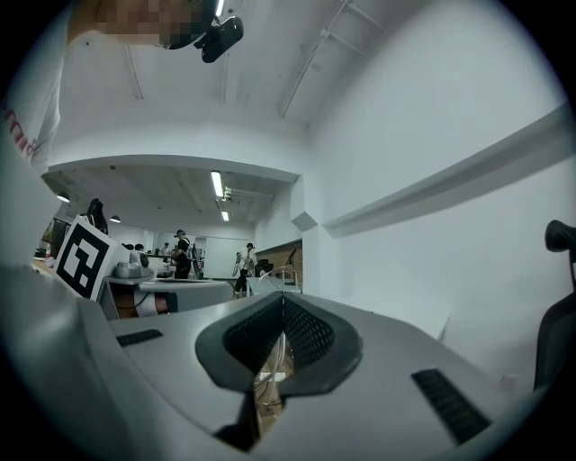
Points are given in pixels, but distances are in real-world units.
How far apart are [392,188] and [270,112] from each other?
199.0 cm

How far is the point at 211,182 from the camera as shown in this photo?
3387mm

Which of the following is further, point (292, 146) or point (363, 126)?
point (292, 146)

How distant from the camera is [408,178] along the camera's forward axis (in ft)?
1.93

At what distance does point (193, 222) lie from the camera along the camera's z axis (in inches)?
194.29

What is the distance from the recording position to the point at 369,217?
3.385 feet

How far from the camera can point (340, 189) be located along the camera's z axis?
1.17m

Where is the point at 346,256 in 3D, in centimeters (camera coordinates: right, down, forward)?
(58.0, 26.7, 124.9)

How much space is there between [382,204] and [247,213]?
5.10 meters

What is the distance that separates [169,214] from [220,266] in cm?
309.2

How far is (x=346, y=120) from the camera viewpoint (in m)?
1.05

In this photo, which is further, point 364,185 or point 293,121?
point 293,121

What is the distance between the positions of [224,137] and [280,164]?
29.50 inches

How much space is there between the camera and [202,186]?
3.58m

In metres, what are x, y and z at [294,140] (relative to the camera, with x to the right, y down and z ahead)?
(0.104, -1.262, 1.733)

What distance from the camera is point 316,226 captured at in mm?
1485

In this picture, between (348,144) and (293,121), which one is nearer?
(348,144)
